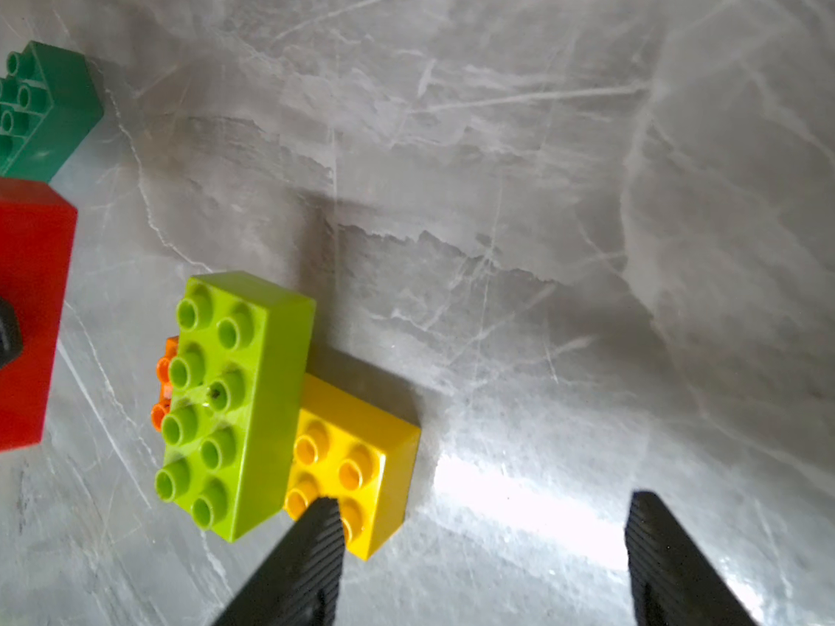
If the lime green brick at (246, 323) is the target, is a rightward correction in the camera view the wrong move?
yes
With the picture turned half a revolution, where would the lime green brick at (246, 323) lie relative to the gripper, right or left?
right
